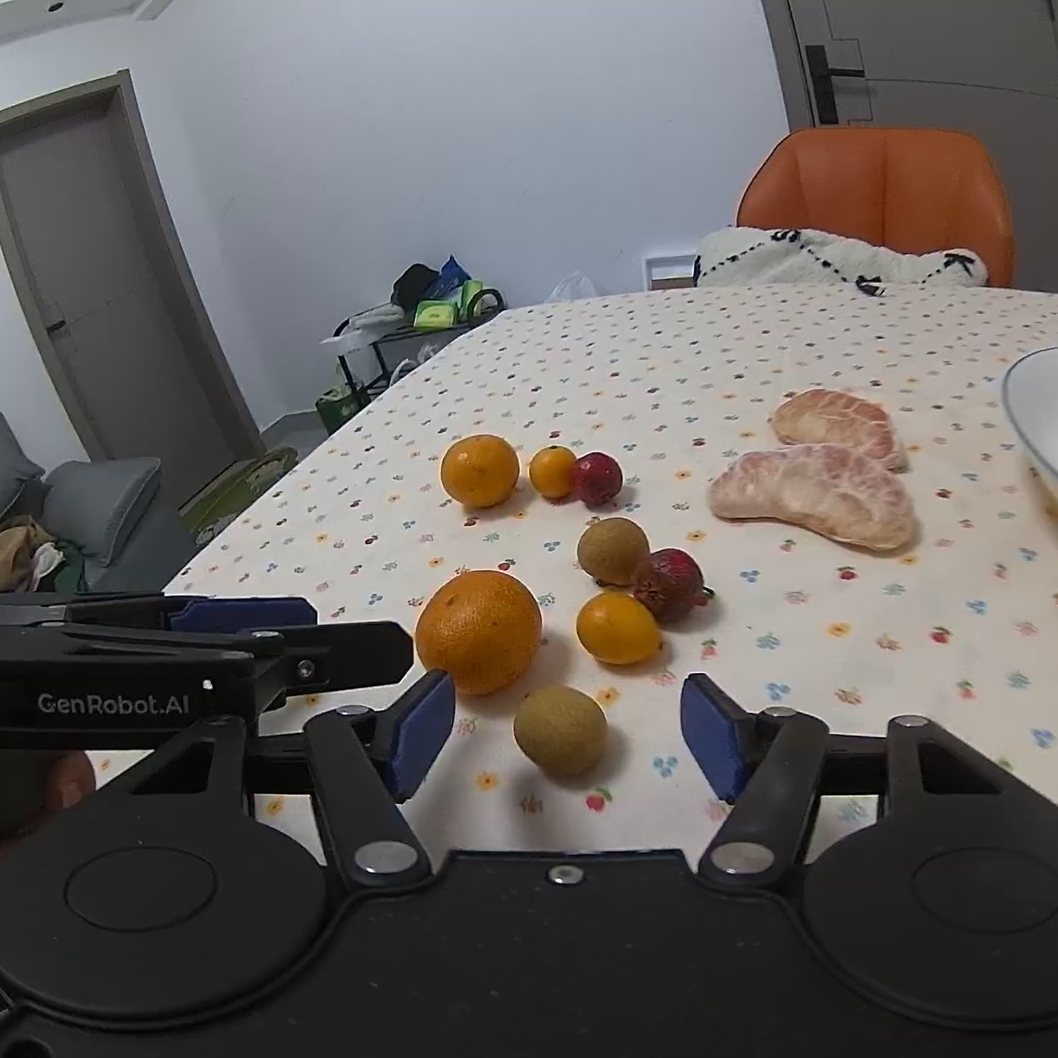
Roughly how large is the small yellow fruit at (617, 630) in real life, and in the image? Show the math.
Actual span ≈ 2.7 cm
Edges: (588, 601), (645, 658)
Span in the image = √((645 − 588)² + (658 − 601)²) = 81 px
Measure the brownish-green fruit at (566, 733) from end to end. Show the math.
Actual span ≈ 2.8 cm
Edges: (525, 697), (597, 761)
Span in the image = √((597 − 525)² + (761 − 697)²) = 96 px
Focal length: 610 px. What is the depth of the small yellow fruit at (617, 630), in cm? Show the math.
Distance = focal length × actual span ÷ span in the image = 610 × 2.7 ÷ 81 = 20.3 cm
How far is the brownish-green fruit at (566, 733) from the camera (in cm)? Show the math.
Distance = focal length × actual span ÷ span in the image = 610 × 2.8 ÷ 96 = 17.8 cm
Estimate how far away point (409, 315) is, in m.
1.937
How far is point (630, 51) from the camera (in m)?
1.309
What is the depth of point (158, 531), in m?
1.381
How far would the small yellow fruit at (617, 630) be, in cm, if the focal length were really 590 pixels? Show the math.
Distance = focal length × actual span ÷ span in the image = 590 × 2.7 ÷ 81 = 19.7 cm
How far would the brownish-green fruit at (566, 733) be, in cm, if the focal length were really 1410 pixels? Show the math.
Distance = focal length × actual span ÷ span in the image = 1410 × 2.8 ÷ 96 = 41.1 cm
